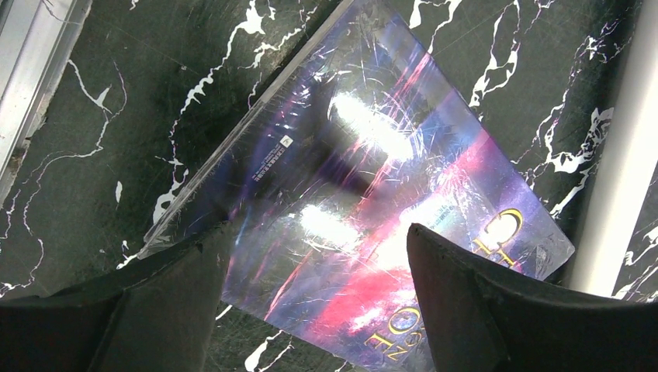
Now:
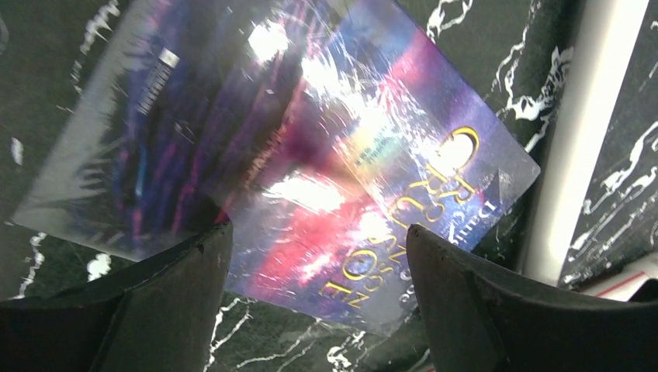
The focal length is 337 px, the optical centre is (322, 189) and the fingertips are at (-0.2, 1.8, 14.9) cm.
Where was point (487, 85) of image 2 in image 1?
[527, 142]
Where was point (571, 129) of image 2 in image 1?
[611, 184]
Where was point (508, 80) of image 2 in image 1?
[548, 137]
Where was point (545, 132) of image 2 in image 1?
[584, 185]
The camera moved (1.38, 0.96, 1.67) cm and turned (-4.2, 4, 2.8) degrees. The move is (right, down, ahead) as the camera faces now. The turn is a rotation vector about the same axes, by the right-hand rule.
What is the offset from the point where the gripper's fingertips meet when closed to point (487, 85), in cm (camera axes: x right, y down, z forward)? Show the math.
In image 1: (527, 142)
Lens distortion: small
With the camera's turn undone = (527, 142) rotated by (4.2, -4, -2.8) degrees = (496, 110)
Disparity in y = 110 - 85 = 25 px
Pixels from centre = 110 - 189 = -79 px
Depth = (focal length * move down - pixels from centre * move ahead) / disparity = (337 * 0.96 - (-79) * 1.67) / 25 = (323.52 - (-131.93)) / 25 = 455.45 / 25 = 18.2 cm
Right of the camera = (x - centre x) * depth / focal length = (487 - 322) * 18.2 / 337 = 8.9 cm
Down from the camera = (y - centre y) * depth / focal length = (85 - 189) * 18.2 / 337 = -5.6 cm
From the fingertips = (right, down, depth) - fingertips = (8.9, -5.6, 18.2) - (-0.2, 1.8, 14.9) = (9.1, -7.4, 3.3) cm
If I closed now, would that point be between the fingertips? no
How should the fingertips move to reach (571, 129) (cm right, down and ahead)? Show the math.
In image 1: (611, 184)
Lens distortion: small, but the shift is too small to rely on once the turn is undone
Depth: about 19.7 cm
Right of the camera: about 14.8 cm
Down from the camera: about -3.6 cm
From the fingertips = (right, down, depth) - fingertips = (14.8, -3.6, 19.7) - (-0.2, 1.8, 14.9) = (15.0, -5.4, 4.8) cm
If I closed now, would that point be between the fingertips? no
